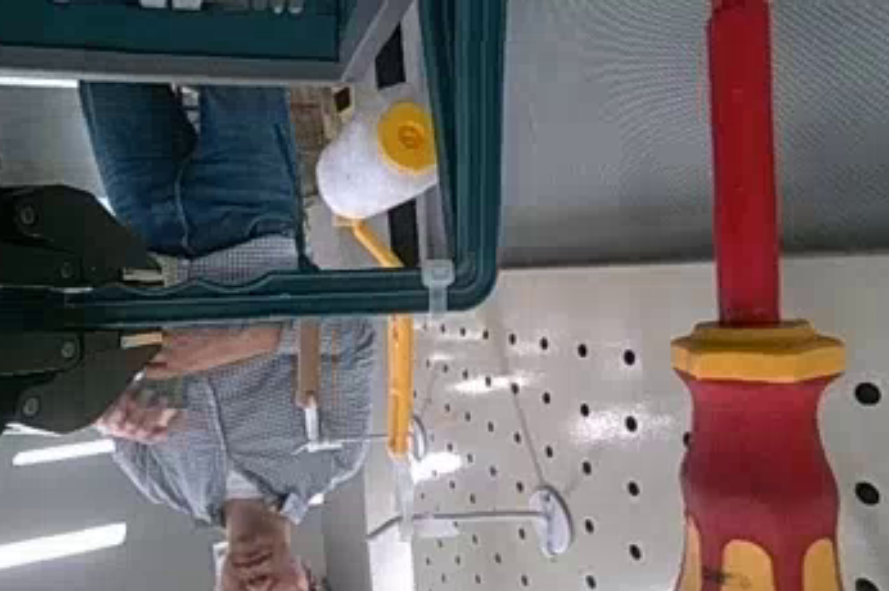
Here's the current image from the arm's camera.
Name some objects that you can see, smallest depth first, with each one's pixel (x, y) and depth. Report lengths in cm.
white bottle: [384, 158]; 21.1 cm
yellow tool: [399, 327]; 26.0 cm
white pegboard hook: [548, 515]; 29.9 cm

